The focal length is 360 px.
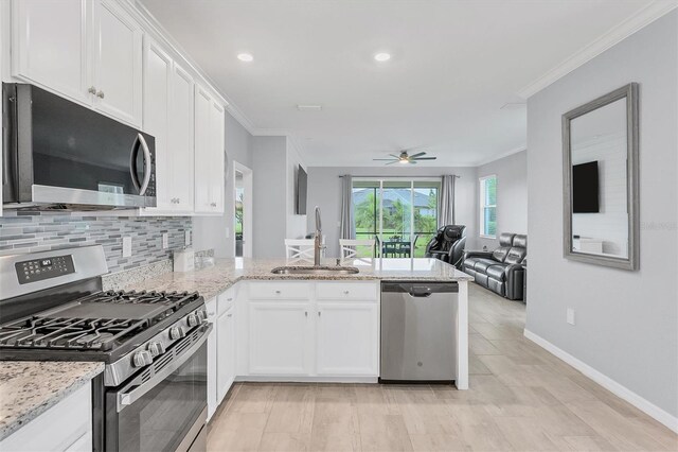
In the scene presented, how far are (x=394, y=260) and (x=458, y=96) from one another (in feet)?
6.54

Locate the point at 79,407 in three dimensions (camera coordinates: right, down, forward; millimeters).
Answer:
(-747, 524, 1038)

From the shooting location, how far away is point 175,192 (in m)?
2.18

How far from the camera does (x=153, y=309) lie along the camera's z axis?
1579 mm

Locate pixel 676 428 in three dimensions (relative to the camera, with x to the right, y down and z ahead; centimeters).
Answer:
(204, 122, 217)

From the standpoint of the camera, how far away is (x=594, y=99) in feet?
9.50

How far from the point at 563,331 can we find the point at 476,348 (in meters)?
0.79

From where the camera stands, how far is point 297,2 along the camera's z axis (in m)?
2.25

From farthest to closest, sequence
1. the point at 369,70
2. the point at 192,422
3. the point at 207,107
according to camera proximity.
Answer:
the point at 369,70
the point at 207,107
the point at 192,422

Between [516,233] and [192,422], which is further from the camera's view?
[516,233]

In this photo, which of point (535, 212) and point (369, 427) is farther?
point (535, 212)

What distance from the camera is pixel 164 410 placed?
1.46 metres

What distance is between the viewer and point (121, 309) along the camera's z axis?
1582 millimetres

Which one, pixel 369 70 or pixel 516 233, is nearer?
pixel 369 70

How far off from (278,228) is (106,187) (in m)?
3.95

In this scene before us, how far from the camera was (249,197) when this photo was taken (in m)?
5.24

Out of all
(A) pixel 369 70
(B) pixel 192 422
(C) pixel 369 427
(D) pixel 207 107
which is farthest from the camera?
(A) pixel 369 70

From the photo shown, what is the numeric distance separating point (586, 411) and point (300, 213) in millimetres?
5252

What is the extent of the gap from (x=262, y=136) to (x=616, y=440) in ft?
16.7

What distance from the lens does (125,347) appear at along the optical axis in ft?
3.95

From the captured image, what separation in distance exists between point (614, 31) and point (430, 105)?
6.35 ft

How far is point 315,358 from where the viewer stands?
8.96ft

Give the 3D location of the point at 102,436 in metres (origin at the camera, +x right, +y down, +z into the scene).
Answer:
(-0.73, 0.65, 1.11)
